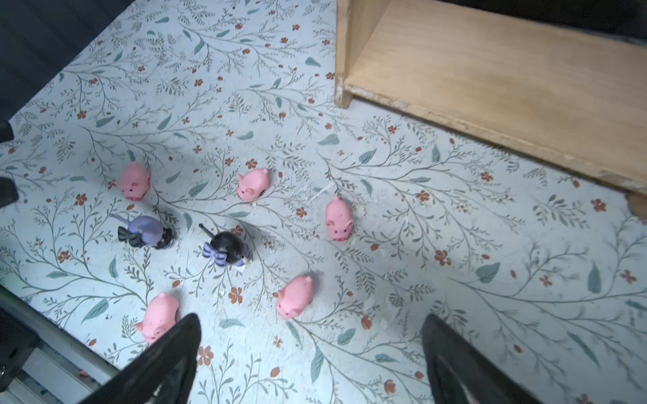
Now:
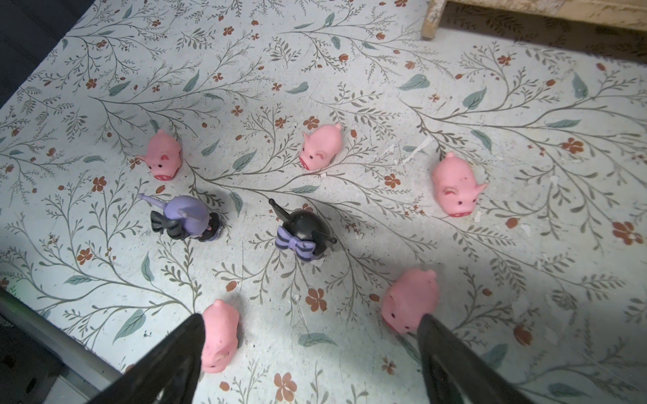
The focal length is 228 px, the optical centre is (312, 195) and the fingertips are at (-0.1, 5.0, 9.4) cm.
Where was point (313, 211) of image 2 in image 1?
[242, 231]
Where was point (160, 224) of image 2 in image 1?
[124, 235]
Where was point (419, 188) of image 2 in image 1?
[318, 218]
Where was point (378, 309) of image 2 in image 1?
[276, 303]
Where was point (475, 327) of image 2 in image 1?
[338, 317]
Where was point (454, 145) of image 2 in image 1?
[347, 189]
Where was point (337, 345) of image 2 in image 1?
[245, 327]
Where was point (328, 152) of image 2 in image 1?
[256, 189]
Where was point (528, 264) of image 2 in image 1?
[379, 276]
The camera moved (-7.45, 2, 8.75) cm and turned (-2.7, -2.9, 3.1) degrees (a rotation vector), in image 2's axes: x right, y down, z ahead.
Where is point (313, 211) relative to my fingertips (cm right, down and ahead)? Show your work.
Same point in image 1: (242, 231)
Lens distortion: small
With the camera's turn undone = (242, 231) rotated by (2.7, 2.9, -3.1) degrees = (257, 223)
Disparity in x = 257 - 313 = -56 px
Pixels from centre = 257 - 312 = -55 px
Depth = (focal length * move right - pixels from centre * move ahead) / disparity = (228 * (-7.45) - (-55) * 8.75) / (-56) = (-1698.6 - (-481.25)) / (-56) = -1217.35 / (-56) = 21.7 cm
Right of the camera = (x - centre x) * depth / focal length = (313 - 312) * 21.7 / 228 = 0.1 cm
Down from the camera = (y - centre y) * depth / focal length = (211 - 195) * 21.7 / 228 = 1.5 cm
From the fingertips = (right, down, depth) - fingertips = (0.1, 1.5, 21.7) - (-0.1, 5.0, 9.4) = (0.2, -3.5, 12.3) cm
Between the fingers? no
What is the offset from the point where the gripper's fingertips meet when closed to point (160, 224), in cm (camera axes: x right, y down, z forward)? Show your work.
Same point in image 1: (124, 235)
Lens distortion: small
With the camera's turn undone = (124, 235) rotated by (2.7, 2.9, -3.1) degrees = (146, 232)
Disparity in x = 146 - 160 = -14 px
Pixels from centre = 146 - 312 = -166 px
Depth = (focal length * move right - pixels from centre * move ahead) / disparity = (228 * (-7.45) - (-166) * 8.75) / (-14) = (-1698.6 - (-1452.5)) / (-14) = -246.1 / (-14) = 17.6 cm
Right of the camera ≈ -11.7 cm
Down from the camera ≈ 2.1 cm
From the fingertips = (right, down, depth) - fingertips = (-11.7, 2.1, 17.6) - (-0.1, 5.0, 9.4) = (-11.6, -2.9, 8.2) cm
Between the fingers? no
